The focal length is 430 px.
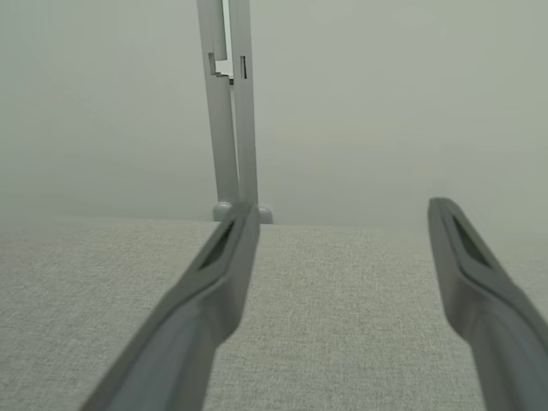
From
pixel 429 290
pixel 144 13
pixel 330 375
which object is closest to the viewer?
pixel 330 375

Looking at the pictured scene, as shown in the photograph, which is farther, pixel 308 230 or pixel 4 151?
pixel 4 151

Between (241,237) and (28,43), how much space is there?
2.599ft

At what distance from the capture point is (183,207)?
82.1 cm

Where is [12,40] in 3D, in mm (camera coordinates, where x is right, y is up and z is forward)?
(-425, 272, 731)

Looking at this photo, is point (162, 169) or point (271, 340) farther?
point (162, 169)

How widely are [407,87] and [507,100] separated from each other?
160mm

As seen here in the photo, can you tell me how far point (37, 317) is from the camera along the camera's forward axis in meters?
0.33

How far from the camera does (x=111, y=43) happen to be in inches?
27.81

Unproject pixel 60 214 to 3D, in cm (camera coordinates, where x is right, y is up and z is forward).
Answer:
(-40.0, -1.5, 86.7)

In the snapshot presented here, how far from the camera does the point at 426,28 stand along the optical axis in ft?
1.98

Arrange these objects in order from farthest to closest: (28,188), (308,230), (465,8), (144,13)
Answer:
(28,188), (144,13), (465,8), (308,230)

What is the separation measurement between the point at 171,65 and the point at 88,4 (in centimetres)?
15.4

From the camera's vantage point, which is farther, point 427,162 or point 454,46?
point 427,162

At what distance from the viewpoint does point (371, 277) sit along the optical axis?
1.190 ft

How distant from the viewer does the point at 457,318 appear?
85 millimetres

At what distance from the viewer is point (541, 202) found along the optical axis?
691 millimetres

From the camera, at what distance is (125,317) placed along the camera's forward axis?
330 millimetres

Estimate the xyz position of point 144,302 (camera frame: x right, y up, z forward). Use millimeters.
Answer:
(-96, -73, 343)

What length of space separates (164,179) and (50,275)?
0.43 meters

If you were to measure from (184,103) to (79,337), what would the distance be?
1.618ft

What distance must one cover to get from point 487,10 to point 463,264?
2.097 feet

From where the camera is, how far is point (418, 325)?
0.31 metres
